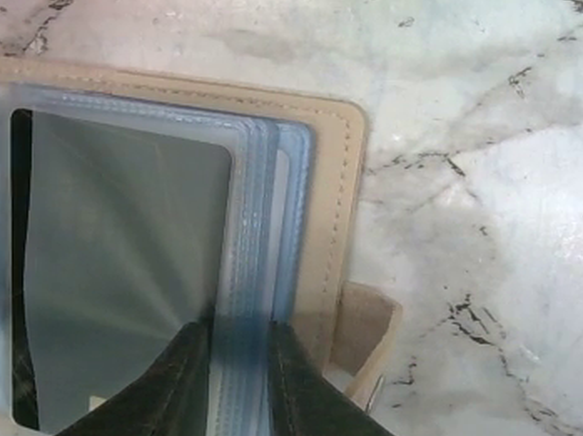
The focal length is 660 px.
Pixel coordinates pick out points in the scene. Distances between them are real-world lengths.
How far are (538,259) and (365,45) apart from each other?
0.058 meters

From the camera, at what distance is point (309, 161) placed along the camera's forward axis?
14.4 cm

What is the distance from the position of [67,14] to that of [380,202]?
8.3cm

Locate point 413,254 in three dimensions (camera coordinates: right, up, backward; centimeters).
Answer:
(2.7, -0.8, -14.7)

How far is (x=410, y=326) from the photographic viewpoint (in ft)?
0.498

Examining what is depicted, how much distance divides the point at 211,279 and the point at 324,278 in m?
0.026

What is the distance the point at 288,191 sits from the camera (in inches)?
5.64

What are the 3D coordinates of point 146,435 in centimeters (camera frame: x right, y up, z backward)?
(-1.9, -2.8, -8.2)

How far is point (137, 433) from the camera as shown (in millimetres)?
82

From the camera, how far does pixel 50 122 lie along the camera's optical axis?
0.152 m

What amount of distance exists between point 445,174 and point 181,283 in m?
0.063

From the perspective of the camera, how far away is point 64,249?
0.155 meters

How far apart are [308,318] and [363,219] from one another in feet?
0.085

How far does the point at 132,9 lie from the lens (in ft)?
0.483

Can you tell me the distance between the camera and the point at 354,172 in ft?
0.466

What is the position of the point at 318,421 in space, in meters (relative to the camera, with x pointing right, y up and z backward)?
(0.004, -0.027, -0.086)

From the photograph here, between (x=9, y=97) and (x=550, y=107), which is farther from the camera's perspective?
(x=9, y=97)

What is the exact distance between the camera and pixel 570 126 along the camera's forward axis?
134 millimetres

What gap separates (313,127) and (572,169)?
5.4 cm
